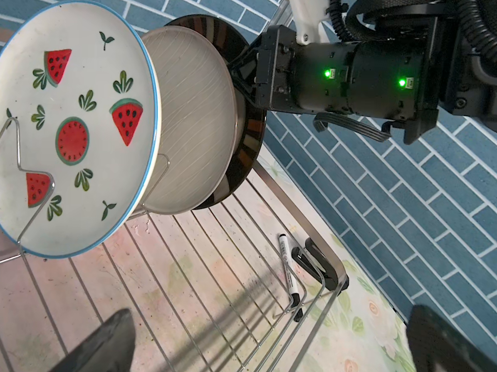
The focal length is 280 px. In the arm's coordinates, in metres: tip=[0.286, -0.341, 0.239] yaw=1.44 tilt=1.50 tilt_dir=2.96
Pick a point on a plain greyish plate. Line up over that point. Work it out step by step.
Plain greyish plate: at (197, 118)
Spot straight below the gripper: below the picture
Offset right in the picture ≈ -0.044 m
Offset up in the picture ≈ 0.235 m
Picture right, in the arm's axes = (cos(yaw), sin(yaw)) = (cos(1.44), sin(1.44)) = (0.130, 0.991)
Picture up, in the arm's axes = (-sin(yaw), cos(yaw)) = (-0.991, 0.130)
Move = offset right * picture right + offset up * picture up = -0.044 * (0.130, 0.991) + 0.235 * (-0.991, 0.130) = (-0.239, -0.013) m
Target = tip + move = (0.286, -0.341) + (-0.239, -0.013) = (0.047, -0.354) m
Distance to move = sqrt((-0.239)^2 + (-0.013)^2) = 0.239 m
Lined up before the move (within 0.02 m)? 0.239 >= 0.02, so no
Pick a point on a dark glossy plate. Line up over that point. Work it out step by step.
Dark glossy plate: at (254, 139)
Spot straight below the gripper: below the picture
Offset right in the picture ≈ 0.018 m
Offset up in the picture ≈ 0.220 m
Picture right, in the arm's axes = (cos(yaw), sin(yaw)) = (cos(1.44), sin(1.44)) = (0.130, 0.991)
Picture up, in the arm's axes = (-sin(yaw), cos(yaw)) = (-0.991, 0.130)
Move = offset right * picture right + offset up * picture up = 0.018 * (0.130, 0.991) + 0.220 * (-0.991, 0.130) = (-0.216, 0.046) m
Target = tip + move = (0.286, -0.341) + (-0.216, 0.046) = (0.070, -0.295) m
Distance to move = sqrt((-0.216)^2 + 0.046^2) = 0.221 m
Lined up before the move (within 0.02 m)? 0.221 >= 0.02, so no
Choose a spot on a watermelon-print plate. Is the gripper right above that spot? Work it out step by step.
Watermelon-print plate: at (67, 131)
Spot straight below the gripper: below the picture
Offset right in the picture ≈ -0.136 m
Offset up in the picture ≈ 0.178 m
Picture right, in the arm's axes = (cos(yaw), sin(yaw)) = (cos(1.44), sin(1.44)) = (0.130, 0.991)
Picture up, in the arm's axes = (-sin(yaw), cos(yaw)) = (-0.991, 0.130)
Move = offset right * picture right + offset up * picture up = -0.136 * (0.130, 0.991) + 0.178 * (-0.991, 0.130) = (-0.194, -0.112) m
Target = tip + move = (0.286, -0.341) + (-0.194, -0.112) = (0.092, -0.453) m
Distance to move = sqrt((-0.194)^2 + (-0.112)^2) = 0.224 m
Lined up (within 0.02 m)? 0.224 >= 0.02, so no
